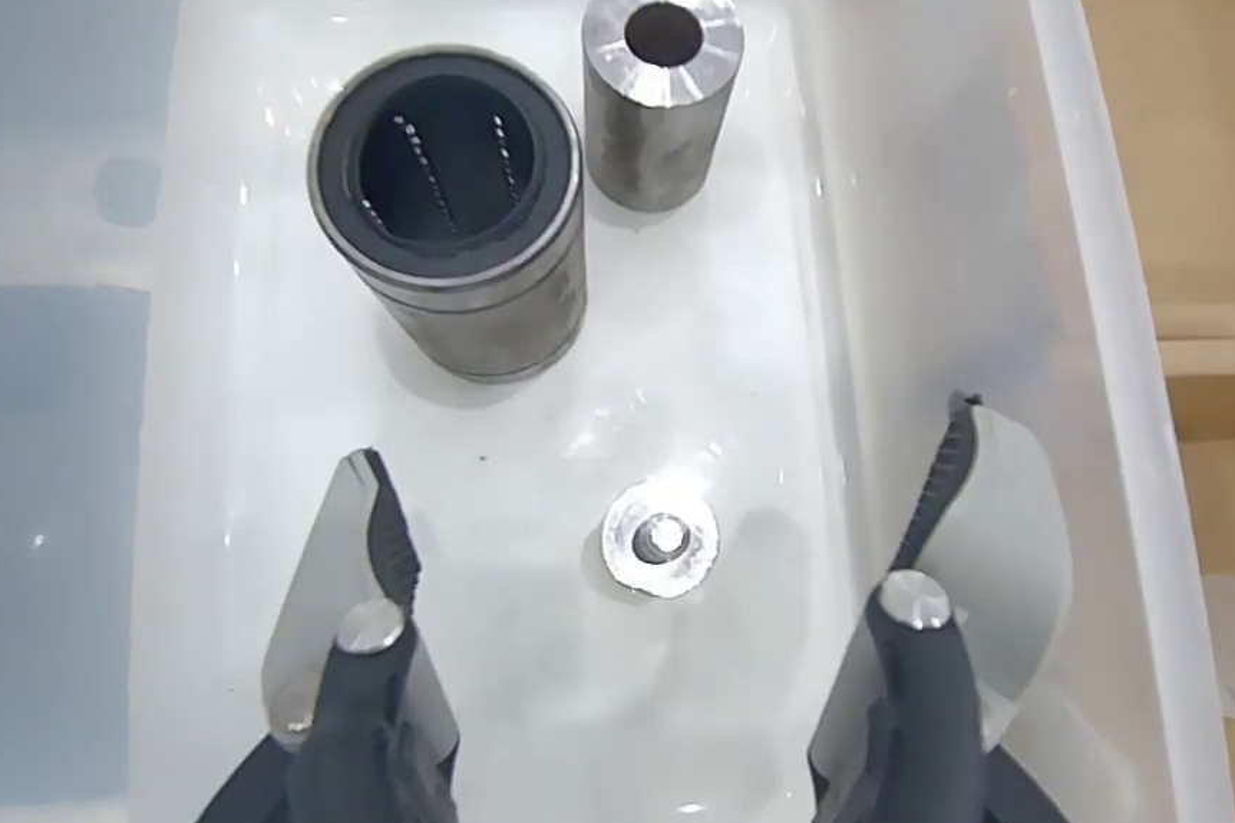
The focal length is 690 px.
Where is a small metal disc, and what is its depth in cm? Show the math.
Location: (657, 531)
Edges: (605, 521), (715, 557)
Size in pixels = √((715 − 605)² + (557 − 521)²) = 116 px
Real size ≈ 3.2 cm
Depth = focal length × real size / size in pixels = 690 × 3.2 / 116 = 19.0 cm
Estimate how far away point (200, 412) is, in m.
0.183
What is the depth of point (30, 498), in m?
0.121
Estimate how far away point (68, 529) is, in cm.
13.6
